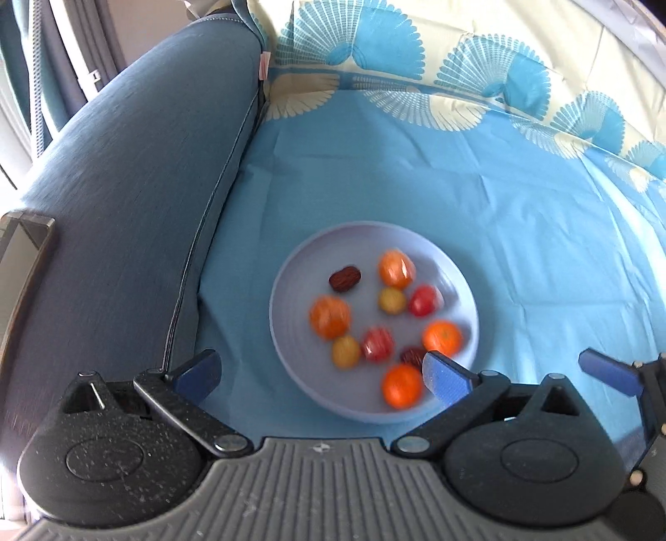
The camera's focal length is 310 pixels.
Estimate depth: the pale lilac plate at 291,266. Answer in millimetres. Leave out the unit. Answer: 297
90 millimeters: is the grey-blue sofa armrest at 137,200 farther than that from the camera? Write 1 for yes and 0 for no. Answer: 1
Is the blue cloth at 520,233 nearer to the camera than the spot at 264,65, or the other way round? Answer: blue cloth at 520,233
